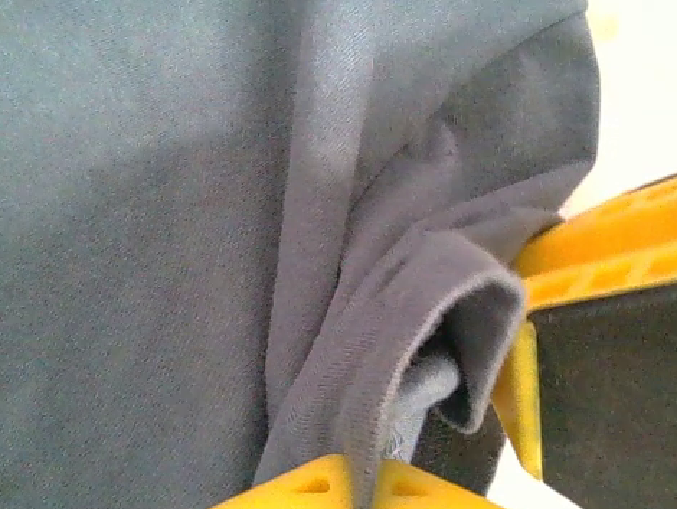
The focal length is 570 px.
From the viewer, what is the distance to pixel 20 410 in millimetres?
118

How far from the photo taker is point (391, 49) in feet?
0.52

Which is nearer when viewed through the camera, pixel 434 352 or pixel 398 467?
pixel 398 467

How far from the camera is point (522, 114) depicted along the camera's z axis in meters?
0.17

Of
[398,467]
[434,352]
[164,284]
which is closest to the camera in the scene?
[398,467]

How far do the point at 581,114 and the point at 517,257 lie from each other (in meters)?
0.06

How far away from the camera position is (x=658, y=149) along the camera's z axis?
23.4cm

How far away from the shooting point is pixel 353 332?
0.11m

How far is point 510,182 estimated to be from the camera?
0.17m

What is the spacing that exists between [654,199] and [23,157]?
145 millimetres

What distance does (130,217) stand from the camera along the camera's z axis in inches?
5.34

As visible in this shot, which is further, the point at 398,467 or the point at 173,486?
the point at 173,486

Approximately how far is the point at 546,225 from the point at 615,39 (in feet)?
0.42

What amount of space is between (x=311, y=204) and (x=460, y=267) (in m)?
0.04

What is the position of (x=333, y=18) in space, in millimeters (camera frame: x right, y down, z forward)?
(-1, -53, 130)

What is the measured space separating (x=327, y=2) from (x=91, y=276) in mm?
82

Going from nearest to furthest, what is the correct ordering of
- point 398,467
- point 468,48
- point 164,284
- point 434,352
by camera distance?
point 398,467, point 434,352, point 164,284, point 468,48

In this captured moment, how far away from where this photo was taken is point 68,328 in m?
0.12

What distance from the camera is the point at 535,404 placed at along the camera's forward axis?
0.336 feet

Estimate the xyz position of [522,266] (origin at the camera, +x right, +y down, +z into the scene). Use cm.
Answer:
(4.9, 0.3, 15.0)

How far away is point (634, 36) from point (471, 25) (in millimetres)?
117

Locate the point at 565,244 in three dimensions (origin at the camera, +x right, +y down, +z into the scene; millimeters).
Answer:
(58, -2, 142)

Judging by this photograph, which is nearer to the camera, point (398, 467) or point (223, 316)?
point (398, 467)
